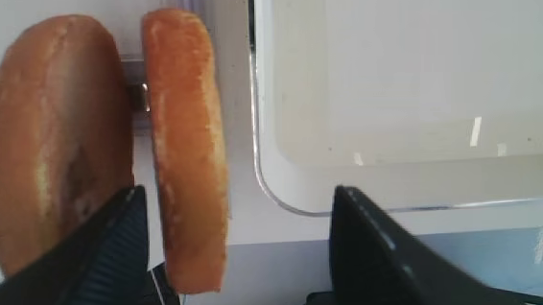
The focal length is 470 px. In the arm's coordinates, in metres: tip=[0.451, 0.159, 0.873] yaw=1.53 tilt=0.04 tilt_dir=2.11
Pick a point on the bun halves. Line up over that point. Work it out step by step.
Bun halves: at (184, 147)
Where the gripper would land: (240, 201)
Gap right in the image ≈ -0.014 m
Gap up in the image ≈ 0.016 m
Image right, in the arm's axes = (cos(yaw), sin(yaw)) = (cos(1.53), sin(1.53)) = (0.041, 0.999)
Image up, in the arm's axes = (-sin(yaw), cos(yaw)) = (-0.999, 0.041)
Move = gap right * image right + gap up * image up = -0.014 * (0.041, 0.999) + 0.016 * (-0.999, 0.041) = (-0.017, -0.013) m
New position = tip + move = (0.451, 0.159) + (-0.017, -0.013) = (0.434, 0.146) m
Distance to move = sqrt((-0.017)^2 + (-0.013)^2) = 0.021 m
Lined up before moving (within 0.02 m)? 0.021 >= 0.02, so no
